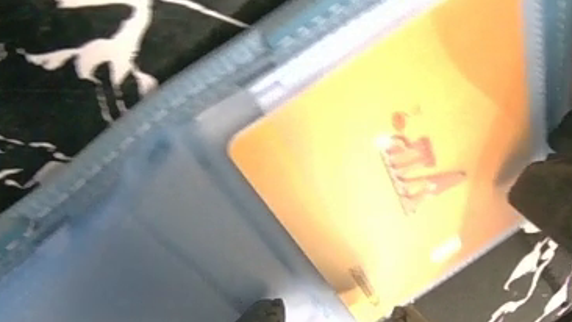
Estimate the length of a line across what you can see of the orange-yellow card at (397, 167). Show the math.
True size: about 5.7 cm
Edges: (292, 239), (526, 79)
Apparent size = sqrt((526 - 292)^2 + (239 - 79)^2) = 283 px
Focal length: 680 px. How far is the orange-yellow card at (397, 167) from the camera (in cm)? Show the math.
Depth = focal length * true size / apparent size = 680 * 5.7 / 283 = 13.7 cm
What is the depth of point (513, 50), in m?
0.13
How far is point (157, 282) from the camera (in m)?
0.12
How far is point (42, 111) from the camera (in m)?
0.09
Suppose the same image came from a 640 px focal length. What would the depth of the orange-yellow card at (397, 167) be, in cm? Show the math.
Depth = focal length * true size / apparent size = 640 * 5.7 / 283 = 12.9 cm
